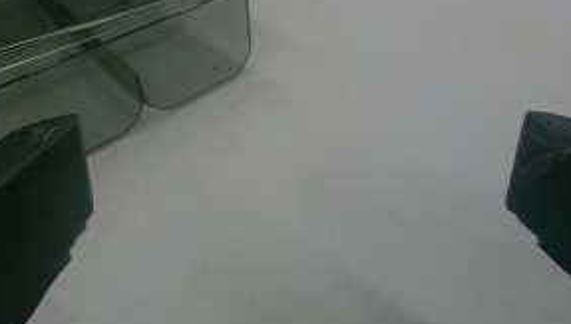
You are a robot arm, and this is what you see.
Estimate the real-world distance between the point at [229, 285] and the point at [68, 158].
[1] 7.4 centimetres
[2] 3.9 centimetres

[1]

Estimate the real-world distance between the point at [92, 247] and the point at [490, 118].
[1] 4.3 centimetres
[2] 16.6 centimetres
[3] 2.2 centimetres
[4] 8.5 centimetres

[2]

Estimate the real-world distance between the point at [96, 146] and the point at [359, 279].
[1] 12.0 centimetres
[2] 3.1 centimetres
[3] 6.1 centimetres
[4] 1.6 centimetres

[1]

I need to know which of the point at [68, 158] and the point at [359, 279] is farther from the camera.
[1] the point at [68, 158]
[2] the point at [359, 279]

[2]

